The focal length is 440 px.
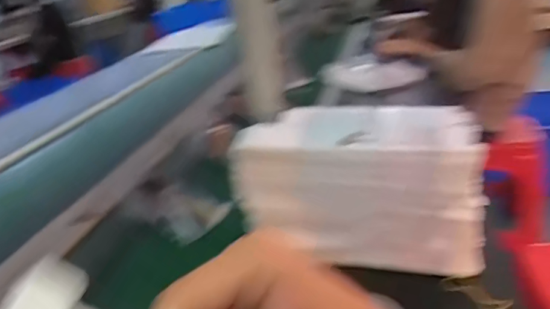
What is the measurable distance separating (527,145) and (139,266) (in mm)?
1320

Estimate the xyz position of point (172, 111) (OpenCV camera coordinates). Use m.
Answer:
(-0.315, -0.131, 1.350)

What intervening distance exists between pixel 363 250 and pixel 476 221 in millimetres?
140

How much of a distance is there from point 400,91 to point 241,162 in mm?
844

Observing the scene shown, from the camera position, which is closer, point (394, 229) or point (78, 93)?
point (394, 229)

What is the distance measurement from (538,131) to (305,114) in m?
1.540

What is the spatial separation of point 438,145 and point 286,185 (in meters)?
0.178

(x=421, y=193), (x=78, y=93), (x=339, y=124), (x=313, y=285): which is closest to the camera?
(x=313, y=285)

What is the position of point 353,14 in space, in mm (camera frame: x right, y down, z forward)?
(393, -706, 2203)

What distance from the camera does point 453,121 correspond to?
0.520 meters

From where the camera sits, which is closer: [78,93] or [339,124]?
[339,124]

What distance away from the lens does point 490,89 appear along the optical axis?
141.5 cm

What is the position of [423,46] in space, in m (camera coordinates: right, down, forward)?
(0.490, -0.355, 1.442)

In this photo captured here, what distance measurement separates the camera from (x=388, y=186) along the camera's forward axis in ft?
1.619

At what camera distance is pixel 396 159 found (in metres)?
0.480

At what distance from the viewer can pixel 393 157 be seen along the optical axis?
47.8 centimetres

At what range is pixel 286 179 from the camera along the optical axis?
524 millimetres

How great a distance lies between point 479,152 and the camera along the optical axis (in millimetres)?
459

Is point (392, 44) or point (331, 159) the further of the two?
point (392, 44)

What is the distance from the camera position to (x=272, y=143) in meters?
0.510

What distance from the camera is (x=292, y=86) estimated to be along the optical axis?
142.5 cm

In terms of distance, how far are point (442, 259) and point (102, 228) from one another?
0.522 meters

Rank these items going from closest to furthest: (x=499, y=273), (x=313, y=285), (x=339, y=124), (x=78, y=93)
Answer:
1. (x=313, y=285)
2. (x=339, y=124)
3. (x=499, y=273)
4. (x=78, y=93)
